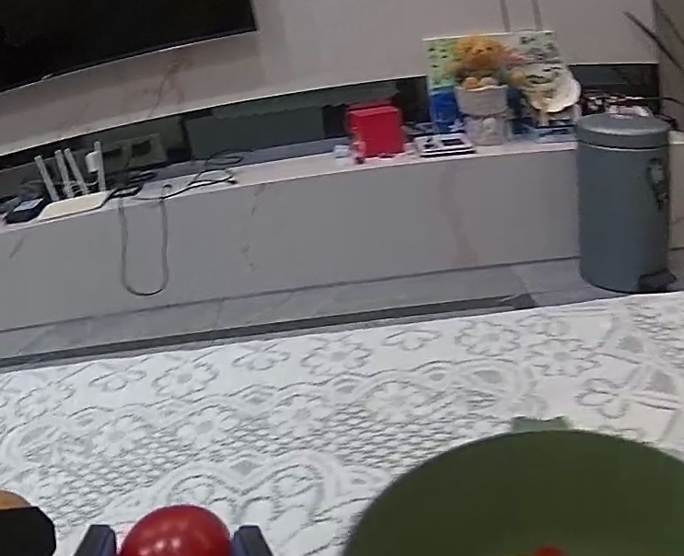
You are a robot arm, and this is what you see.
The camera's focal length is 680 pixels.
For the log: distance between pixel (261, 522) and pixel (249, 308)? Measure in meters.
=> 1.41
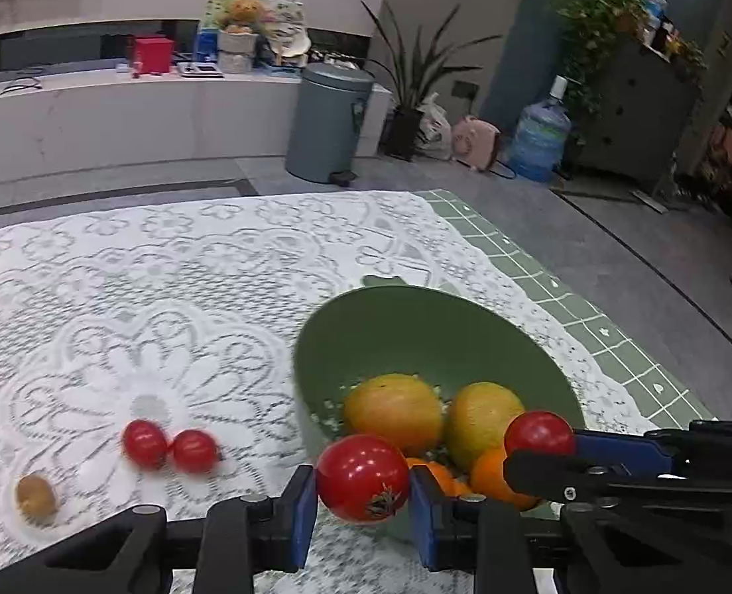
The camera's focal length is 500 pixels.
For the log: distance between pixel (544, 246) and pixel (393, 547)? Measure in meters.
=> 1.73
